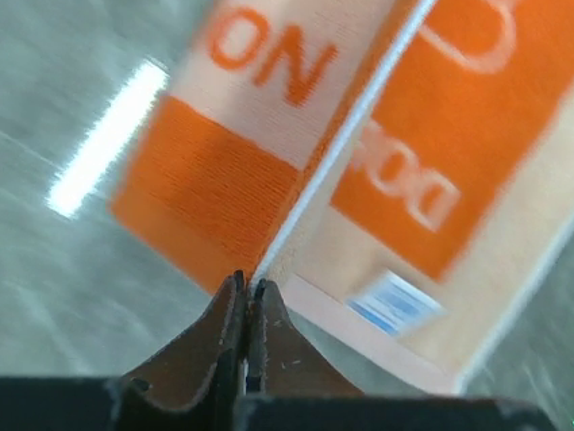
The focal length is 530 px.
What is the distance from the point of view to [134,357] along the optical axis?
0.864ft

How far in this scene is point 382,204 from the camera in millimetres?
269

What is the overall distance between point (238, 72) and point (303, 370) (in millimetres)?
186

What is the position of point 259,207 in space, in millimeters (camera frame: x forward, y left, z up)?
(246, 13, 4)

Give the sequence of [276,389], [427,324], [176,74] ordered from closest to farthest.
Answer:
[276,389]
[176,74]
[427,324]

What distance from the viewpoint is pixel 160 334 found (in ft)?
0.864

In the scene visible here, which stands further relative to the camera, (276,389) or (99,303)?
(99,303)

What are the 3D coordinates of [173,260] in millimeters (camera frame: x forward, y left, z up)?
(256, 55, -22)

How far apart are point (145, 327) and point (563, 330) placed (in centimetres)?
23.6

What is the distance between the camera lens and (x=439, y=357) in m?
0.295

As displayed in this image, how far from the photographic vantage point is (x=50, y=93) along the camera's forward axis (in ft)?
0.768

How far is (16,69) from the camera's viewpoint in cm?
23.0

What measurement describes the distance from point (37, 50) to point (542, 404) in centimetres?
33.2

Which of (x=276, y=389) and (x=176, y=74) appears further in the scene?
(x=176, y=74)

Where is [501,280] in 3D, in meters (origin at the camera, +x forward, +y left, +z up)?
(0.292, -0.118, -0.036)

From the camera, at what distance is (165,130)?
0.245 m

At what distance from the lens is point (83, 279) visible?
0.251 metres

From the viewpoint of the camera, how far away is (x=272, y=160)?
25.0 cm

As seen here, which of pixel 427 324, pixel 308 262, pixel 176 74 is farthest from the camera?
pixel 427 324

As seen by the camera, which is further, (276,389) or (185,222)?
(185,222)

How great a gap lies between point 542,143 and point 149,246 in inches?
8.26

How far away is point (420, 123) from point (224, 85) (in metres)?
0.098

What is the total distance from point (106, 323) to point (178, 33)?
143 millimetres
